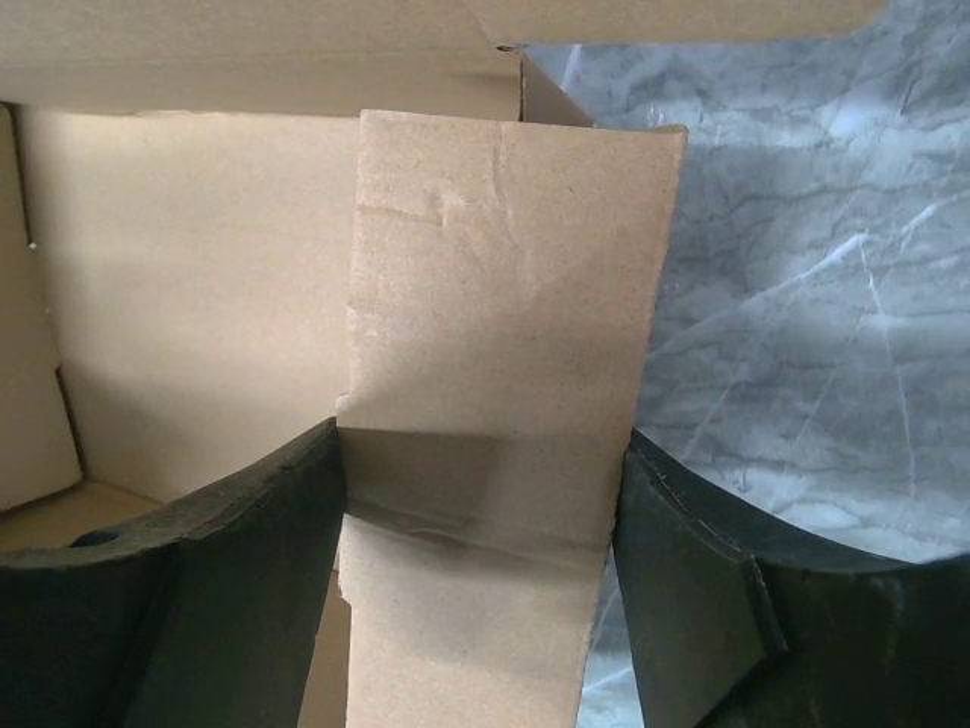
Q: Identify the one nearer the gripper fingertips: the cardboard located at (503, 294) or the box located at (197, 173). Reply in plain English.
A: If you compare the cardboard located at (503, 294) and the box, the one nearest the gripper jaws is the cardboard.
